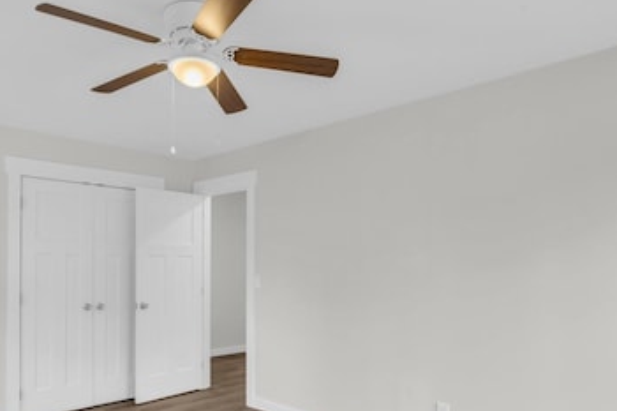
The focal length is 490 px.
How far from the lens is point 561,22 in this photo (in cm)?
251

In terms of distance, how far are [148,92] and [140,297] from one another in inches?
82.0

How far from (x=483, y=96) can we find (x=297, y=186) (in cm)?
166

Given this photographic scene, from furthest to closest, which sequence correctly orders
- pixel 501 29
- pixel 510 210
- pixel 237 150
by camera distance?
pixel 237 150
pixel 510 210
pixel 501 29

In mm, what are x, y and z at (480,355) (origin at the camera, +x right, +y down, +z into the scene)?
(1060, 945, 3021)

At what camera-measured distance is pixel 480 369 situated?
3009mm

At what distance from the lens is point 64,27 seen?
94.0 inches

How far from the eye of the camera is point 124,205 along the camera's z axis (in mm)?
4659

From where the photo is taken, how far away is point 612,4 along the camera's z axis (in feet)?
7.77

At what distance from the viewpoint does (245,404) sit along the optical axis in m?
4.42

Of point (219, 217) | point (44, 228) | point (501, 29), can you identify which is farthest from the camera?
point (219, 217)

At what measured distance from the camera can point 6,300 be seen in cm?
377

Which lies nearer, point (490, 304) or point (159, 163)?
point (490, 304)

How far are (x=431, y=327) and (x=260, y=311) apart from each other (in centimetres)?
173

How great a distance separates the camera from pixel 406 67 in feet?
9.85

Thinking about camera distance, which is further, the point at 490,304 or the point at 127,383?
the point at 127,383

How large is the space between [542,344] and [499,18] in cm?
174

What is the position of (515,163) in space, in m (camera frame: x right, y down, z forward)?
(1.21, -0.23, 3.03)

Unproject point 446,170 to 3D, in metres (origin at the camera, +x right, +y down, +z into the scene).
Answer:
(0.89, -0.21, 3.34)

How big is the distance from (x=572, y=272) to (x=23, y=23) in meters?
3.07

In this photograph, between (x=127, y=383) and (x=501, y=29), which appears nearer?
(x=501, y=29)

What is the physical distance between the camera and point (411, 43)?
106 inches

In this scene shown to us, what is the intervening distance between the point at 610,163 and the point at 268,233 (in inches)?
104
